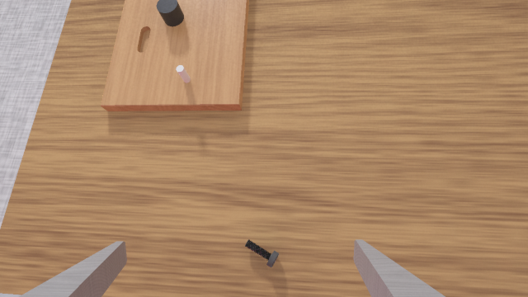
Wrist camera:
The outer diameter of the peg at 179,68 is 0.2 inches.
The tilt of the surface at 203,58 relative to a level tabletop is 0 degrees.
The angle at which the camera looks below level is 71 degrees.
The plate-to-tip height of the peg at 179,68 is 0.6 inches.
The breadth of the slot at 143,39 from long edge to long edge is 0.3 inches.
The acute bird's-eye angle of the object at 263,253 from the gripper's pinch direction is 31 degrees.
